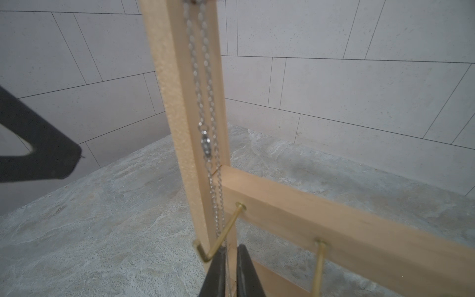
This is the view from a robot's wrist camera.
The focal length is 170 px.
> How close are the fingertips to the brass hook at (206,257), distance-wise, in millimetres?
22 millimetres
